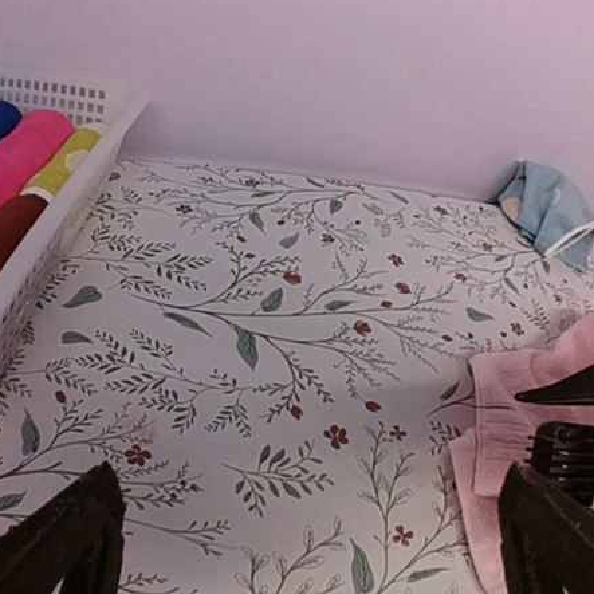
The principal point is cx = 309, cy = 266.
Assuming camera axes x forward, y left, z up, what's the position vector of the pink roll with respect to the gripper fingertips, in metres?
0.199, 0.231, 0.129

